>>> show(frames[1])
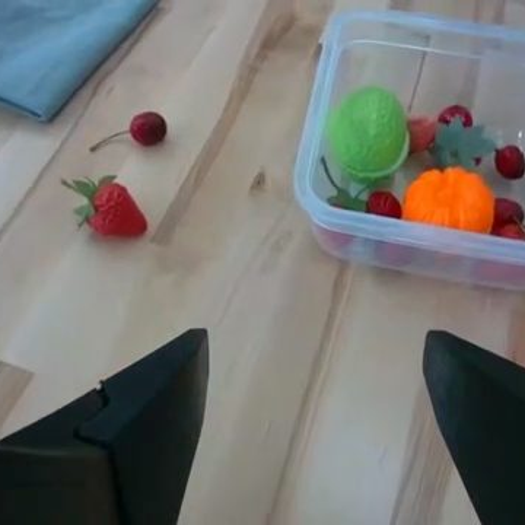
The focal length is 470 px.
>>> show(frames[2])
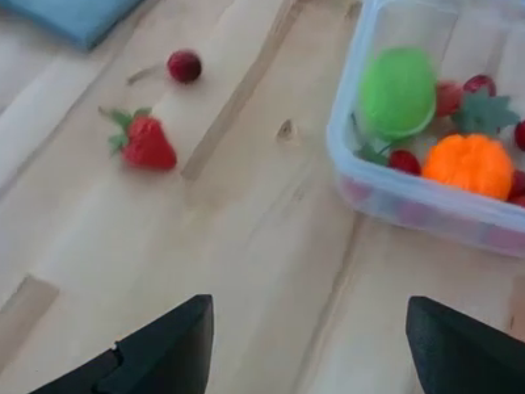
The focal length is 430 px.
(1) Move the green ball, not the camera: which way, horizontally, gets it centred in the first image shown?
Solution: left
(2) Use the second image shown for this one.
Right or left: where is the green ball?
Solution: right
